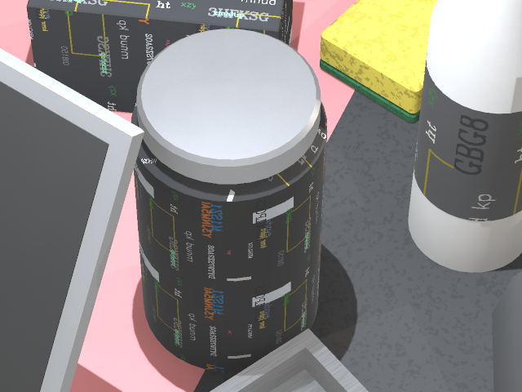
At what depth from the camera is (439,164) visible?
0.826 m

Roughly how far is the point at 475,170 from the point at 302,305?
0.098 metres

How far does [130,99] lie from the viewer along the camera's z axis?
92.8cm

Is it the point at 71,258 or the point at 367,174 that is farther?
the point at 367,174

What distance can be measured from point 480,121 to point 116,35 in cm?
20.0

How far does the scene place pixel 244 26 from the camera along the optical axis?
877 mm

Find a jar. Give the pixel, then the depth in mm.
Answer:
(229, 196), 734 mm

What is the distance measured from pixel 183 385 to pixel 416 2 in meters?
0.248

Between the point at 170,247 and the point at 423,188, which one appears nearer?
the point at 170,247

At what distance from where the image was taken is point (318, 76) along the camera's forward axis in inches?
37.57

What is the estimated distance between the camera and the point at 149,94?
743mm

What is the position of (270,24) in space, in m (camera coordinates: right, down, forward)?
(0.004, -0.082, 0.878)

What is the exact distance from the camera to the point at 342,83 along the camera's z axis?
0.951 m

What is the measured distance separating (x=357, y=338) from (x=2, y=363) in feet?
0.575

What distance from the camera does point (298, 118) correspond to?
735 mm

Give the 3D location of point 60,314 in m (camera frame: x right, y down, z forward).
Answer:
(-0.081, 0.048, 0.742)

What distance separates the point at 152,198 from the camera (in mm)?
756

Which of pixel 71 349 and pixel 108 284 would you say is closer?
pixel 71 349
